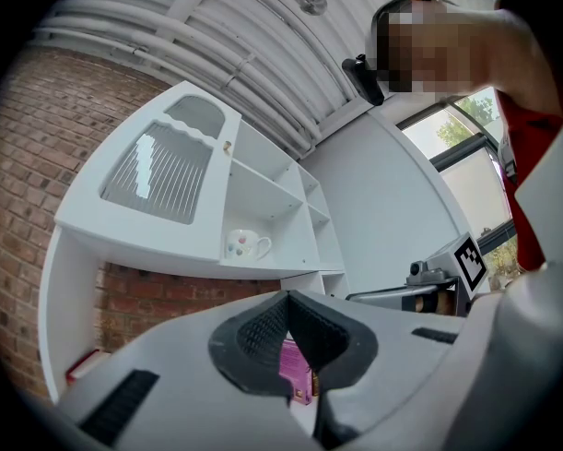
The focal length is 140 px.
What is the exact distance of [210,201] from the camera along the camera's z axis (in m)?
0.283

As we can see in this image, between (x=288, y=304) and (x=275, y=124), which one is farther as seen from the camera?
(x=275, y=124)

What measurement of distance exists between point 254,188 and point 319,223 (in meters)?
0.525

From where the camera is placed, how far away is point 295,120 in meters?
1.211

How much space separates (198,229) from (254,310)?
0.727ft

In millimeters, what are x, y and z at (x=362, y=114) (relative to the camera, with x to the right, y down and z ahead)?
(930, -1279, 1205)

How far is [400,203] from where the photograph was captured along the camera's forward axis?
84.4 centimetres

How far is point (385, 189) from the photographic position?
0.942 metres

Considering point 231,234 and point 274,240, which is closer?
point 231,234

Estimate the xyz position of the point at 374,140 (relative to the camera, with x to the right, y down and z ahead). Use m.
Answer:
(0.905, -0.828, 1.073)

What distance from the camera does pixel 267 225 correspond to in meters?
0.768

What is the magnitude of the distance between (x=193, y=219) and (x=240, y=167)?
0.271 m

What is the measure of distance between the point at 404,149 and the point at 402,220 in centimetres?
64.0

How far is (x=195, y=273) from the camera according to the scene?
362 millimetres

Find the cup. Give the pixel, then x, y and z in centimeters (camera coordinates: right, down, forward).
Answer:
[246,243], at (-9.1, 4.6, 35.4)

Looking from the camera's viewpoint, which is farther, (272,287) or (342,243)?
(342,243)

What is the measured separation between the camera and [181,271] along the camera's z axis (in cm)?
33.5

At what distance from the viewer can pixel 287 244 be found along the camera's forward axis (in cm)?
67.1
